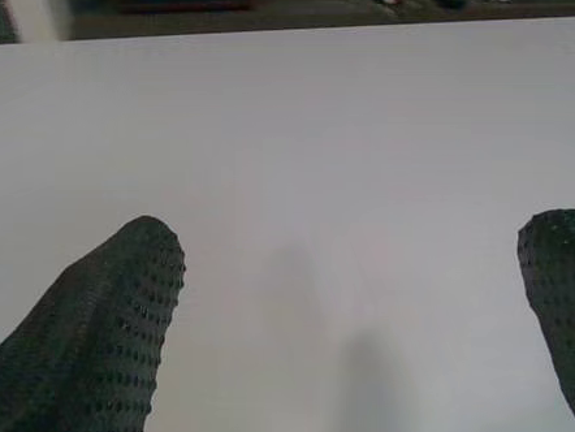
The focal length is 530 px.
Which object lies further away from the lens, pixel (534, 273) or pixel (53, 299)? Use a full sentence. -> Depth comparison of pixel (534, 273) and pixel (53, 299): the farther is pixel (534, 273).
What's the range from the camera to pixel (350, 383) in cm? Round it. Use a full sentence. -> The image puts pixel (350, 383) at a depth of 19 cm.
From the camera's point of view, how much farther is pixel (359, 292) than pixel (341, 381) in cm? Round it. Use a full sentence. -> Depth-wise, pixel (359, 292) exceeds pixel (341, 381) by 3 cm.
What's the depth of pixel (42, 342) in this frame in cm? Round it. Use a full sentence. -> Measured from the camera, pixel (42, 342) is 6 cm away.
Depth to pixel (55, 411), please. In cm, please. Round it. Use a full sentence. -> The distance from the camera to pixel (55, 411) comes out to 6 cm.
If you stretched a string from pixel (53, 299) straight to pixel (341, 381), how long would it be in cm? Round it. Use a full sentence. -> From pixel (53, 299) to pixel (341, 381) it is 14 cm.
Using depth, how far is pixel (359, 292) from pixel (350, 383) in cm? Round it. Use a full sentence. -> The distance from pixel (359, 292) to pixel (350, 383) is 5 cm.
